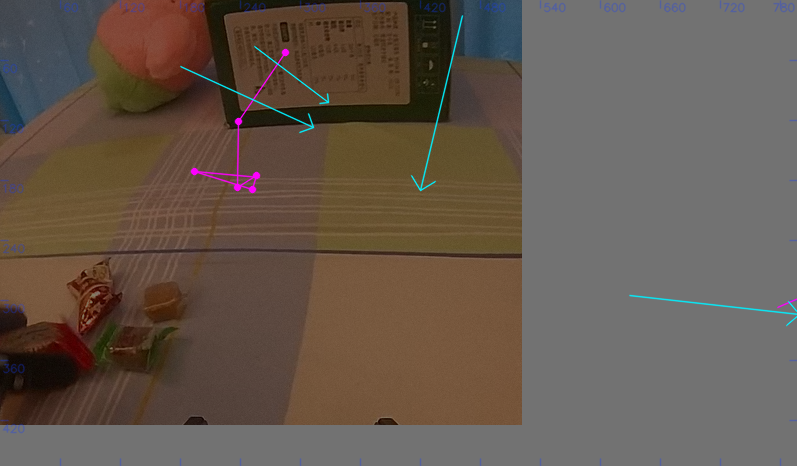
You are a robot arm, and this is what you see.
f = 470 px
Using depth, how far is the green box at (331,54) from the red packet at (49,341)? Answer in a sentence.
I'd say 313 millimeters.
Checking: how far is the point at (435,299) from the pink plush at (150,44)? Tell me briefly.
Straight line: 371 millimeters.
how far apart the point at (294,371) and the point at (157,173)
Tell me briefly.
Around 238 millimeters.
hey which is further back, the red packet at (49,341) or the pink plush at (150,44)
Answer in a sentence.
The pink plush is the farther one.
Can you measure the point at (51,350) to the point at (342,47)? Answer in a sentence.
It's about 320 millimeters.
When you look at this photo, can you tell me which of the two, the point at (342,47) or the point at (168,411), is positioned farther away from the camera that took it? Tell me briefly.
Looks like the point at (342,47).
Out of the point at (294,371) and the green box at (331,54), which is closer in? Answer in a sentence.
The point at (294,371) is closer to the camera.
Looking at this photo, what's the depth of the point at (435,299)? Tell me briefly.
Roughly 242 millimeters.
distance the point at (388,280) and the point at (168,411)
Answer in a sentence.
I get 139 millimeters.
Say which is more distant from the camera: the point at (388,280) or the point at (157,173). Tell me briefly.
the point at (157,173)
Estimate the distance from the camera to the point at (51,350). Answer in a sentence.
I'd estimate 206 millimeters.
